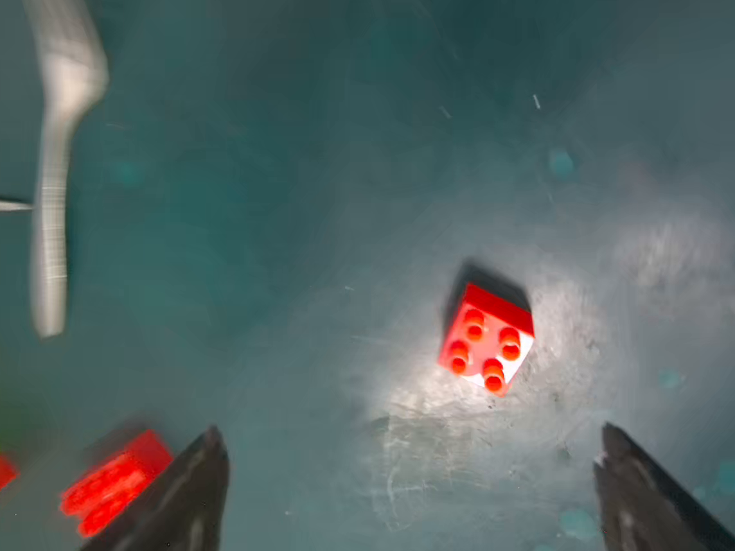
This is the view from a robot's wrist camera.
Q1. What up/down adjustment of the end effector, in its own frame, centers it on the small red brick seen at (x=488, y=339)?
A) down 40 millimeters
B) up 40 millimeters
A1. A)

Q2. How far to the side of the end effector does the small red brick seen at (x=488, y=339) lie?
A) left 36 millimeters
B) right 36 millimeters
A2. B)

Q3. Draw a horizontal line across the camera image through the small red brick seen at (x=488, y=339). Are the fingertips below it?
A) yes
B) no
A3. A)

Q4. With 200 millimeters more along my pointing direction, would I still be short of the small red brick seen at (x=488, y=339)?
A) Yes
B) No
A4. B)

